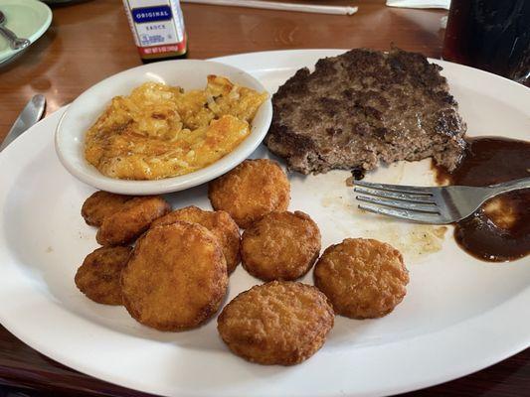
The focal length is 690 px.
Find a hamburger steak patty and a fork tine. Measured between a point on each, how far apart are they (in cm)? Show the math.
Hamburger steak patty: pixel (365, 114), depth ≈ 41.1 cm
Fork tine: pixel (406, 214), depth ≈ 37.6 cm
Gap in the image plane ≈ 6.2 cm
Depth gap = 41.1 - 37.6 = 3.5 cm
Distance = sqrt(gap in the image plane^2 + depth gap^2) = sqrt(6.2^2 + 3.5^2) = 7.1 cm
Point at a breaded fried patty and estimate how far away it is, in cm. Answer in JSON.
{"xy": [276, 323], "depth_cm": 31.3}
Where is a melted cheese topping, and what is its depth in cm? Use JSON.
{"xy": [170, 129], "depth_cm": 40.3}
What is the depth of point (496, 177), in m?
0.393
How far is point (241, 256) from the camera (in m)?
0.360
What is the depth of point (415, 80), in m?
0.428
